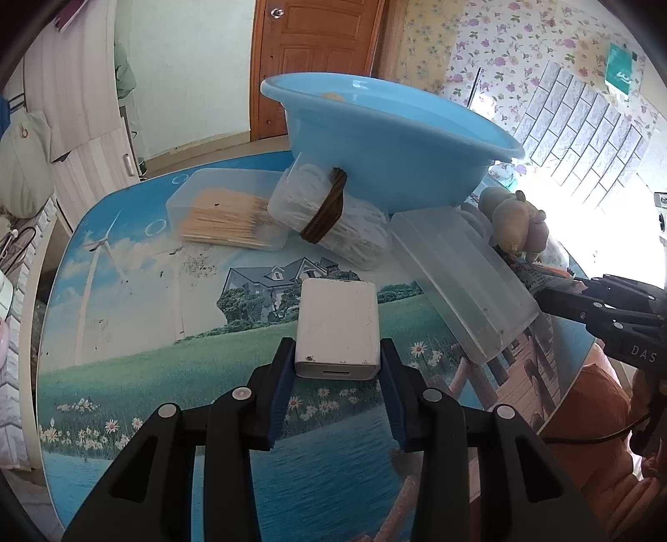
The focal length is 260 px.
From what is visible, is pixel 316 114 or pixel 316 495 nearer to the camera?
pixel 316 495

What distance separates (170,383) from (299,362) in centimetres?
7.3

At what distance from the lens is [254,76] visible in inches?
42.83

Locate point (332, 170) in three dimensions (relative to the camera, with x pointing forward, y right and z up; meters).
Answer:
(0.162, -0.001, 0.073)

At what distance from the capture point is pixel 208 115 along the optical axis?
1.13 m

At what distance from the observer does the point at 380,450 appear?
0.10 m

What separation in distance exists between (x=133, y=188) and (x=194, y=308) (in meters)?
0.20

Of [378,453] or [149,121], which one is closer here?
[378,453]

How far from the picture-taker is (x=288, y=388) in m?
0.09

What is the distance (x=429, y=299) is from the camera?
0.505 feet

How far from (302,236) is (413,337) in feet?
0.28

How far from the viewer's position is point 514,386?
0.408ft

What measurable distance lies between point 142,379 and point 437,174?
0.22m

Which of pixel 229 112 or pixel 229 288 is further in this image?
pixel 229 112

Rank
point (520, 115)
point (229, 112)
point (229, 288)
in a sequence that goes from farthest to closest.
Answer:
point (229, 112) > point (520, 115) > point (229, 288)

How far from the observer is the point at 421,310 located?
15.4cm

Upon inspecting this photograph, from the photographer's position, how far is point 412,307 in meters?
0.15

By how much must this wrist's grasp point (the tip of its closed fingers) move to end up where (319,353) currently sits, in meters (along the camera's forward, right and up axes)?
(-0.024, -0.006, 0.003)

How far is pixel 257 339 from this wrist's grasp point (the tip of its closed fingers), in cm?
4.1

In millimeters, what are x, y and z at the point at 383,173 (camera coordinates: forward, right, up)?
(160, 33, 71)

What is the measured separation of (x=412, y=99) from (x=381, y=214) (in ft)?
0.75

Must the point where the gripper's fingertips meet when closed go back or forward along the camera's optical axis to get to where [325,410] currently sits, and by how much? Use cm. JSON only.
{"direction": "back", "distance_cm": 2.0}

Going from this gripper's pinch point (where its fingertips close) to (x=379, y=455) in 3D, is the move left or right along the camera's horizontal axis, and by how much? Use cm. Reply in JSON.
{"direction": "right", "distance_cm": 2.1}

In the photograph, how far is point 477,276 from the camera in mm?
138

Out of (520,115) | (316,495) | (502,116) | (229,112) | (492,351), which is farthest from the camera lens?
(229,112)

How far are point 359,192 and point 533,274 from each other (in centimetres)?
14.8

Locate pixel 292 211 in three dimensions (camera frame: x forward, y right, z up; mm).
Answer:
(134, -23, 37)
